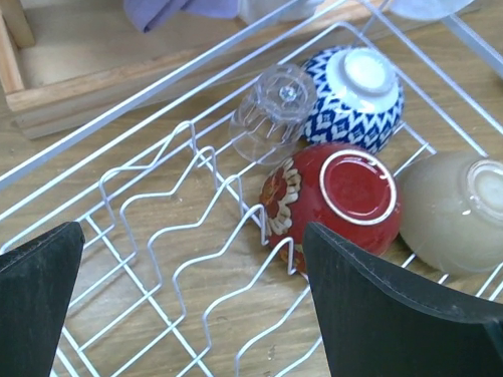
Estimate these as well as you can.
**Question:** Tool tip moves 5 centimetres along its heading. Still short of the red bowl near (336,185) afterwards?
**Answer:** yes

**Question:** Does the end effector need a leftward or rightward shift to align with the red bowl near (336,185)?
**Answer:** Right.

**Question:** Find the distance between the blue-white bowl near (358,107) and the camera. Measure in cm.
**Answer:** I'd say 33.6 centimetres.

**Question:** Compute the distance along the gripper's forward axis from the finger tips to the rack near (189,323). Measure in cm.
**Answer:** 3.5 centimetres along the approach axis.

**Question:** Should the jaws be shifted right to match up with the blue-white bowl near (358,107)?
**Answer:** yes

